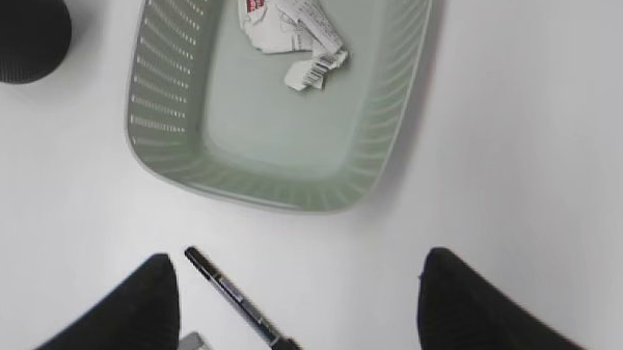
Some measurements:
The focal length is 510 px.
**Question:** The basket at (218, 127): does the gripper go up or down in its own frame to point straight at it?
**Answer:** down

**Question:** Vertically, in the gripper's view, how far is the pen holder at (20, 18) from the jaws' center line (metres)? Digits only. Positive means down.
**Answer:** -0.036

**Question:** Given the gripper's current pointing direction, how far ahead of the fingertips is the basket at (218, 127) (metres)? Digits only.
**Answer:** 0.251

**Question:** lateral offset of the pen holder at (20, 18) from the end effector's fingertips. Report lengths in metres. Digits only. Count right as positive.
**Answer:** -0.163

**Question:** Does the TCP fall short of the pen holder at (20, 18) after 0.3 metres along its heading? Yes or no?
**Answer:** no

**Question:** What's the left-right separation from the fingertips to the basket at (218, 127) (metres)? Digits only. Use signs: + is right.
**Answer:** -0.054

